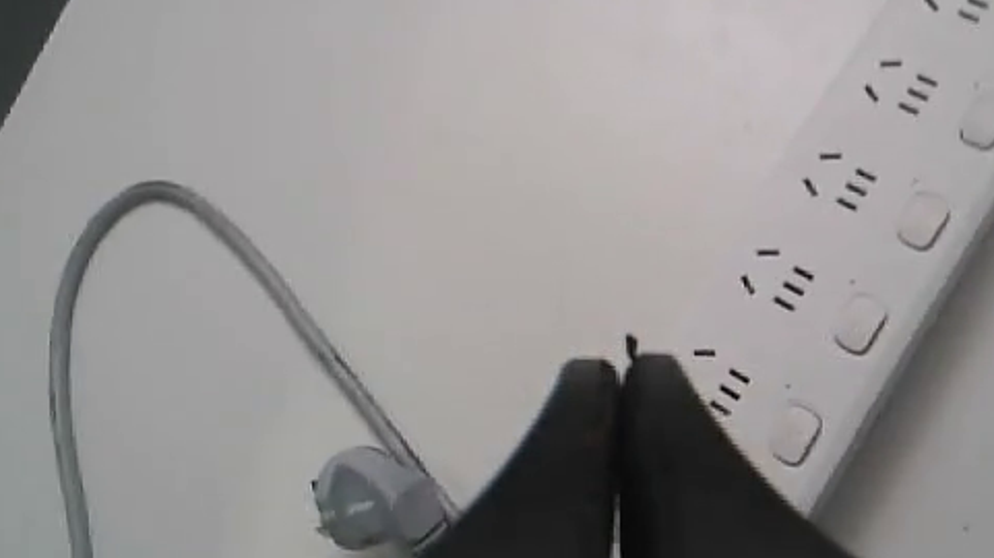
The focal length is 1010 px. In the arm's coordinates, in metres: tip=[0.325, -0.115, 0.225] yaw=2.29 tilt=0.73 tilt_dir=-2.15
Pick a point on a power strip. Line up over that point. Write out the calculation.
Power strip: at (906, 184)
Going straight down, the gripper lands at: (783, 533)
Gap right in the picture ≈ 0.049 m
Gap up in the picture ≈ 0.111 m
Picture right, in the arm's axes = (cos(yaw), sin(yaw)) = (cos(2.29), sin(2.29)) = (-0.659, 0.752)
Picture up, in the arm's axes = (-sin(yaw), cos(yaw)) = (-0.752, -0.659)
Move = gap right × picture right + gap up × picture up = 0.049 × (-0.659, 0.752) + 0.111 × (-0.752, -0.659) = (-0.116, -0.036) m
Target = tip + move = (0.325, -0.115) + (-0.116, -0.036) = (0.209, -0.151) m
Length of the move = √((-0.116)² + (-0.036)²) = 0.121 m
Already lined up (within 0.02 m)? 0.121 ≥ 0.02, so no
